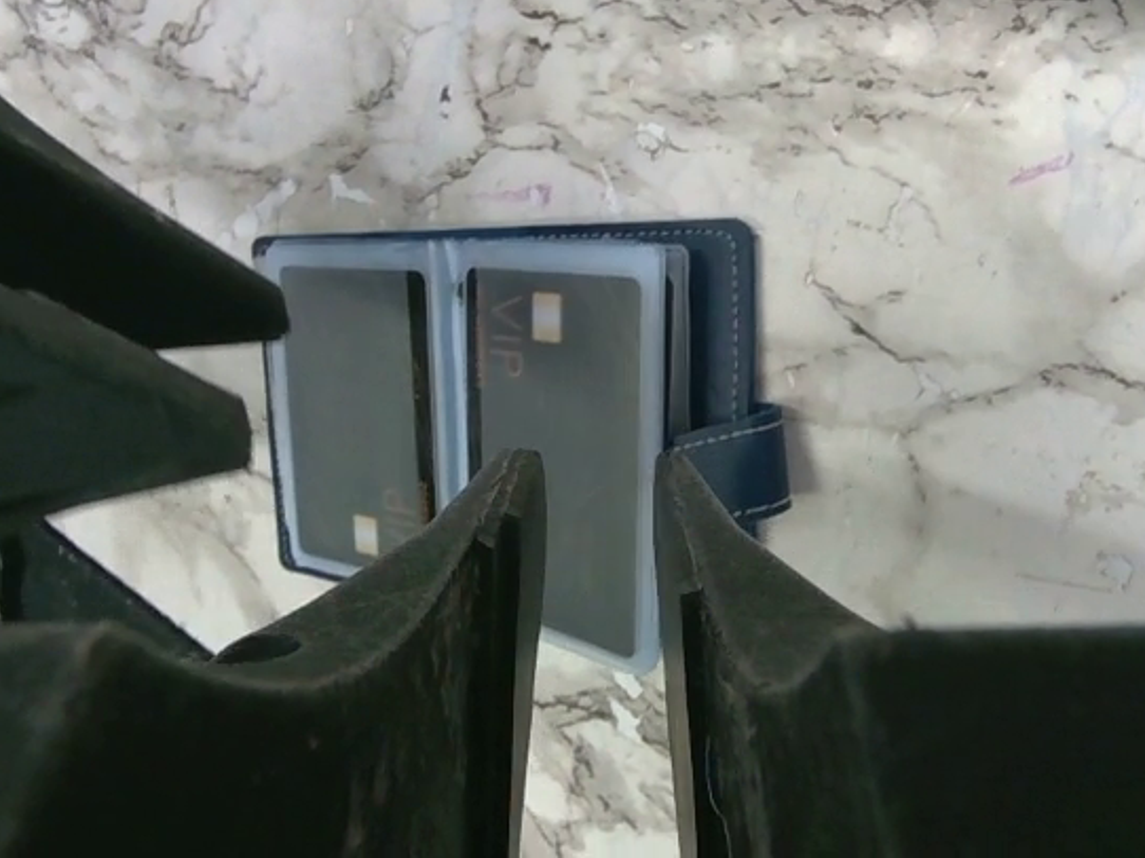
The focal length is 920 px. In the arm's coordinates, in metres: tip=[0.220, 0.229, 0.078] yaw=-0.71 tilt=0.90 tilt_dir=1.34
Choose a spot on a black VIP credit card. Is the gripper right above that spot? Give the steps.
Black VIP credit card: pixel (558, 320)
Going straight down, the gripper lands at: (732, 421)
Offset right in the image ~ -0.039 m
Offset up in the image ~ 0.021 m
Image right, in the arm's axes = (cos(yaw), sin(yaw)) = (cos(-0.71), sin(-0.71)) = (0.758, -0.652)
Image up, in the arm's axes = (-sin(yaw), cos(yaw)) = (0.652, 0.758)
Move = offset right * image right + offset up * image up = -0.039 * (0.758, -0.652) + 0.021 * (0.652, 0.758) = (-0.016, 0.041) m
New position = tip + move = (0.220, 0.229) + (-0.016, 0.041) = (0.204, 0.270) m
Length of the move = sqrt((-0.016)**2 + 0.041**2) = 0.044 m
Lined up (within 0.02 m)? 0.044 >= 0.02, so no
